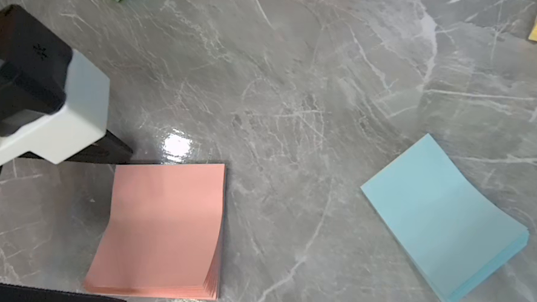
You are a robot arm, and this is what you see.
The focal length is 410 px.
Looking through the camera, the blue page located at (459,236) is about 22.0 centimeters away.
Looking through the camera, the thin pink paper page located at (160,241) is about 25.8 centimeters away.
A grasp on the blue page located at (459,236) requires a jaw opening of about 5.1 centimeters.
